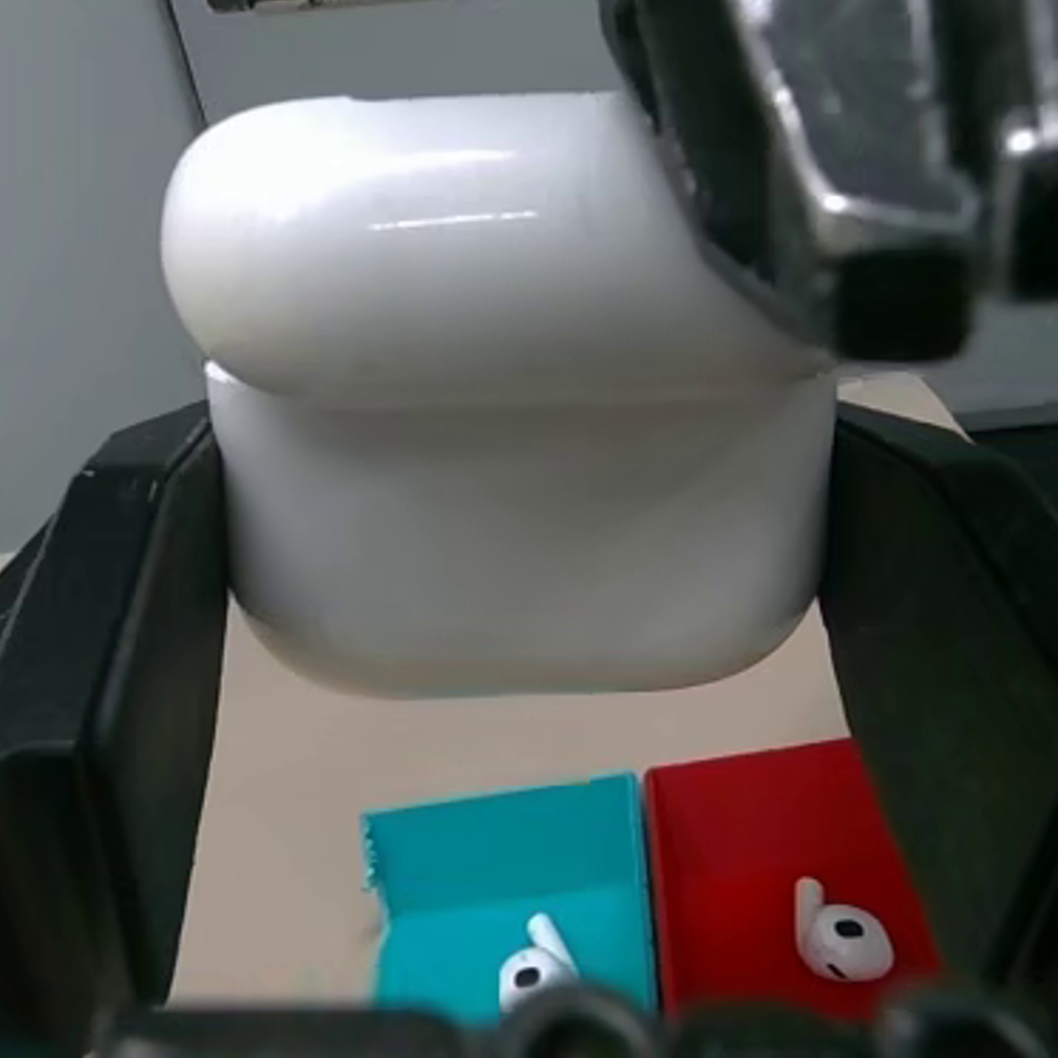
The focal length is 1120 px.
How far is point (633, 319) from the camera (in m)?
0.068
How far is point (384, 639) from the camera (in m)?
0.087
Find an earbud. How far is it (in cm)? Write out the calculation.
Position in the image: (846, 945)
Edges: (795, 928), (883, 928)
Size in the image = 883 - 795 = 88 px
True size ≈ 1.8 cm
Distance from the camera = focal length · true size / size in the image = 1120 · 1.8 / 88 = 22.9 cm
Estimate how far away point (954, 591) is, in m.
0.070
